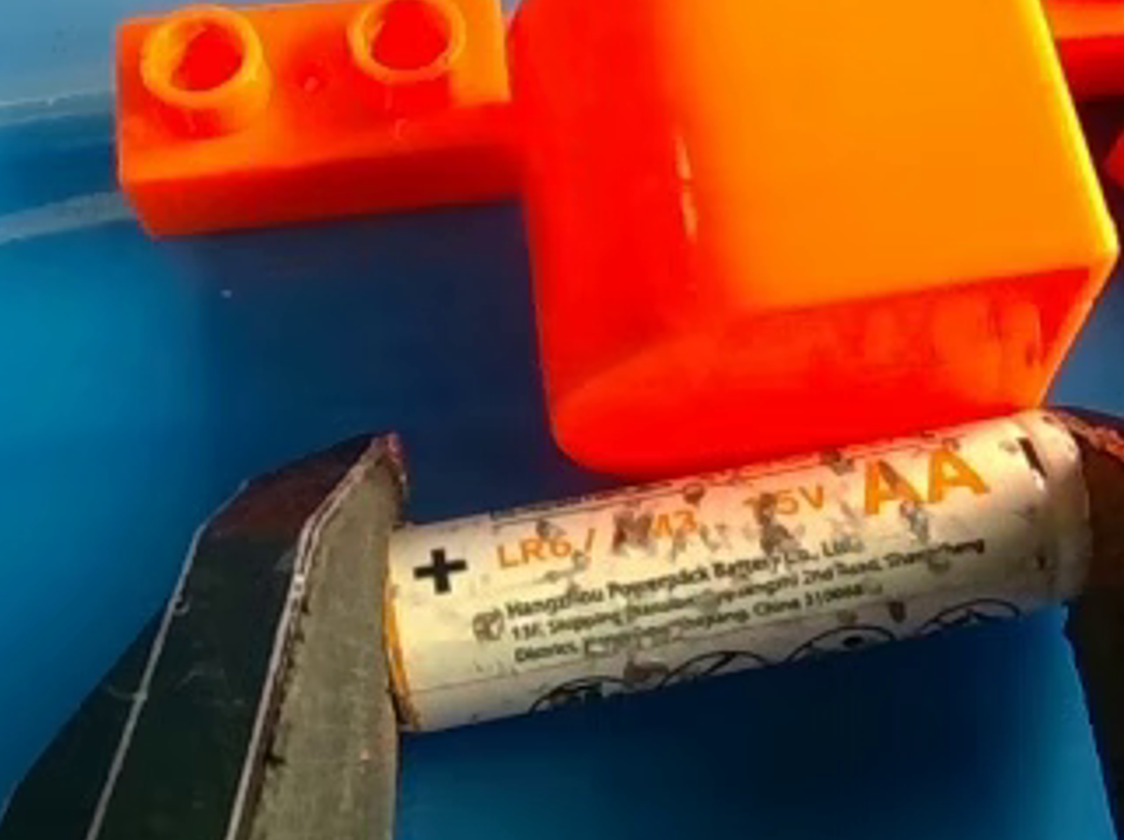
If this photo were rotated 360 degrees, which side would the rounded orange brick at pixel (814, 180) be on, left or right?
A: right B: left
A

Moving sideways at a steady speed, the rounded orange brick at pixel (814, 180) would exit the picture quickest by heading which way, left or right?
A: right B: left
A

